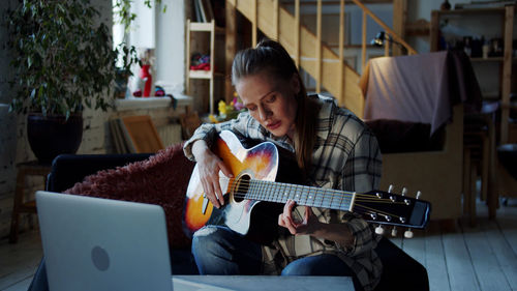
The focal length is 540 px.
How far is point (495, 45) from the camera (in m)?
6.066
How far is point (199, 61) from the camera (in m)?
5.887
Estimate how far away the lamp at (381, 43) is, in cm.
441.0
